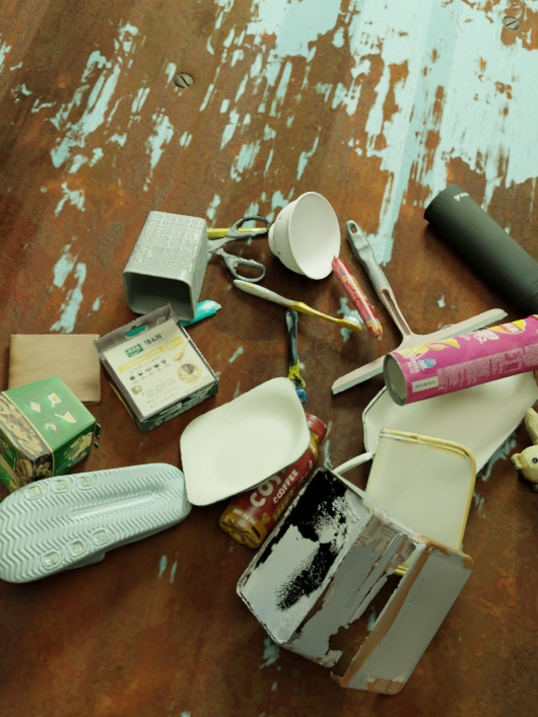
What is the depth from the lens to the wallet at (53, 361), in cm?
118.2
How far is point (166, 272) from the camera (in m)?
1.18
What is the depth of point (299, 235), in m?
1.25
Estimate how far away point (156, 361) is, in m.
1.15
